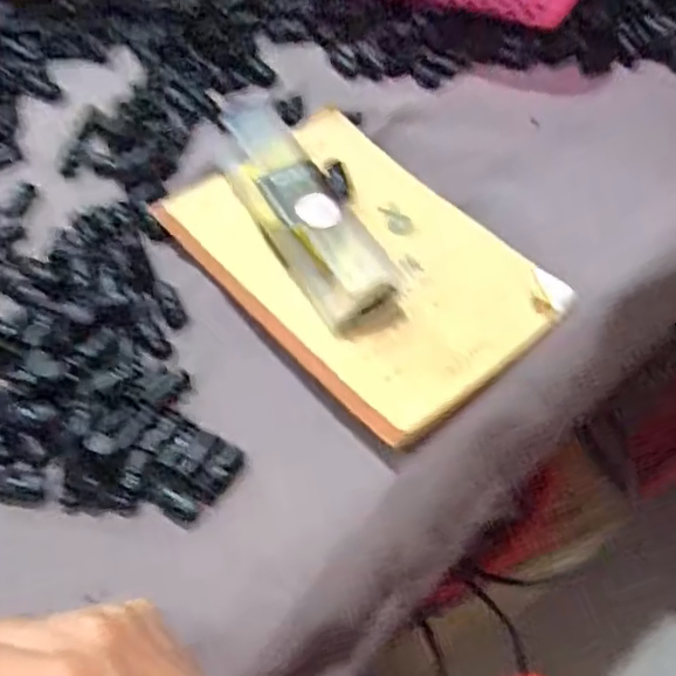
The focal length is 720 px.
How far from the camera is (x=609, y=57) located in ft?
1.719

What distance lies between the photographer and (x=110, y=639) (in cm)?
26.2

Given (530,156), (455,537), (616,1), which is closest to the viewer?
(455,537)

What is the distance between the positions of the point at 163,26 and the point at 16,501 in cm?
36.4

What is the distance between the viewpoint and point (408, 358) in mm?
385

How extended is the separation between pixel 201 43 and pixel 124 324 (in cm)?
25.1

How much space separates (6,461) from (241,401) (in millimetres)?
116

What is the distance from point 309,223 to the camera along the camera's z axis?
390 mm

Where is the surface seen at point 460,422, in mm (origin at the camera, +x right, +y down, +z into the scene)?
(64, 44, 377)

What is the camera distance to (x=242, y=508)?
0.342 metres

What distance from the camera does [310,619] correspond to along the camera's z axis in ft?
1.068

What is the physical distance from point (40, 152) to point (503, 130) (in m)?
0.309

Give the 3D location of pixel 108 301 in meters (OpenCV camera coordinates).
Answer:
(-0.124, -0.020, 0.390)

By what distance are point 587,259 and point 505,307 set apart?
9.9 centimetres

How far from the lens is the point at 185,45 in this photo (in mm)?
527

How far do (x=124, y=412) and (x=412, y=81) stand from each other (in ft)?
1.006

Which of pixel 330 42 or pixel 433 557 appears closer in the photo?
pixel 433 557

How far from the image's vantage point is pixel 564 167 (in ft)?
1.564

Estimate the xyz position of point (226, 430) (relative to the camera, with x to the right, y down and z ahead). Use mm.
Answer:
(-57, 47, 367)

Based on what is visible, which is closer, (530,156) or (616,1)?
(530,156)

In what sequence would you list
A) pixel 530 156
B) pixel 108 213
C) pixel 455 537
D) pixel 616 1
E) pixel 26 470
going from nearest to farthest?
pixel 26 470, pixel 455 537, pixel 108 213, pixel 530 156, pixel 616 1

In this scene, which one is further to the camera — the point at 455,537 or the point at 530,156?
the point at 530,156

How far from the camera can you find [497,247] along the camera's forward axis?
16.75 inches
